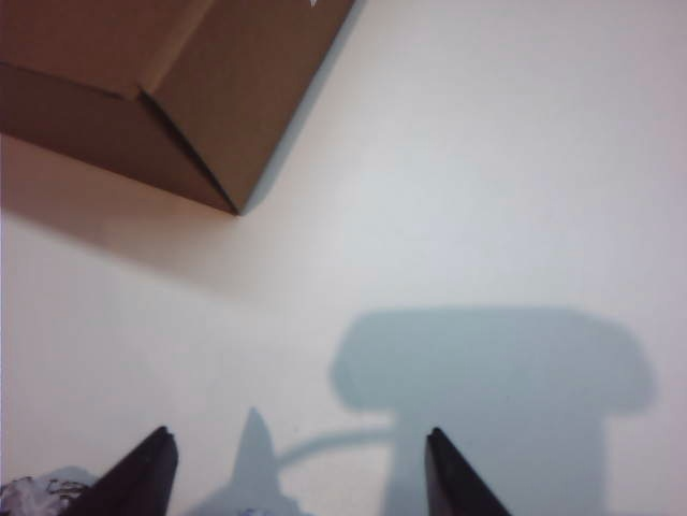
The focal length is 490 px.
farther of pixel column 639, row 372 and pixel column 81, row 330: pixel column 81, row 330
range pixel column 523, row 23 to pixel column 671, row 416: 5.3 in
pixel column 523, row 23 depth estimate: 6.8 in
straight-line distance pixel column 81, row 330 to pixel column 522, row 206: 5.7 in
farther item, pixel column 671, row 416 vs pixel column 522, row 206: pixel column 522, row 206
